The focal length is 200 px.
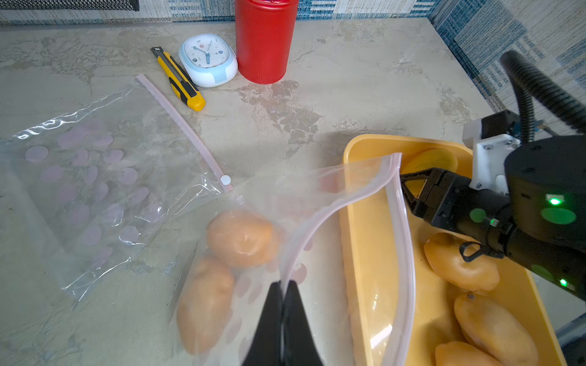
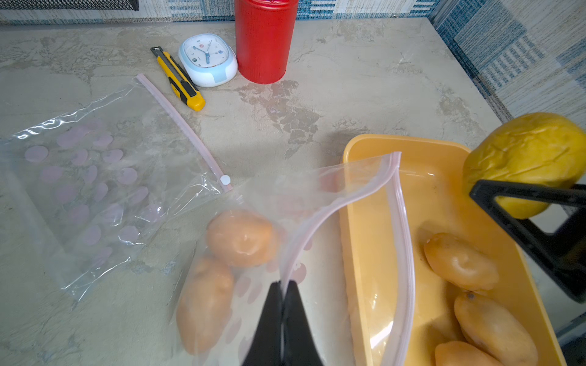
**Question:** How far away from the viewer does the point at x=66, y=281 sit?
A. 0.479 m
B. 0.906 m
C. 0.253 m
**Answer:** C. 0.253 m

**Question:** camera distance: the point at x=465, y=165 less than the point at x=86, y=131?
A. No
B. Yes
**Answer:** B. Yes

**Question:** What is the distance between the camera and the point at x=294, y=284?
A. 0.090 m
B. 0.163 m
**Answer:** A. 0.090 m

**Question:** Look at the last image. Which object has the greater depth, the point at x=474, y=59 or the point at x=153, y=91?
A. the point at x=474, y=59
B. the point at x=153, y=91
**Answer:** A. the point at x=474, y=59

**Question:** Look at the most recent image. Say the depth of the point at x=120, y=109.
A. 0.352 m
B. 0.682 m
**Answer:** A. 0.352 m

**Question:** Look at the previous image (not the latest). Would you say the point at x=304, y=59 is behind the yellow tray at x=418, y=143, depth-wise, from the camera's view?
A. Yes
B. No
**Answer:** A. Yes

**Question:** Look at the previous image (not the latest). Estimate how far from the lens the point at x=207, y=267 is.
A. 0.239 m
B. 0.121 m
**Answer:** A. 0.239 m

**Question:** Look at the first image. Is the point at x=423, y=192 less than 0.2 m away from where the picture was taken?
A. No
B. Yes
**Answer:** A. No

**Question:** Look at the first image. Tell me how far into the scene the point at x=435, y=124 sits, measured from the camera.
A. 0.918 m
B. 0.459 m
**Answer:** B. 0.459 m

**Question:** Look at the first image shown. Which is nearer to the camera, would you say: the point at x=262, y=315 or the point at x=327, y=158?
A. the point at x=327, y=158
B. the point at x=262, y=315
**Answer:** B. the point at x=262, y=315

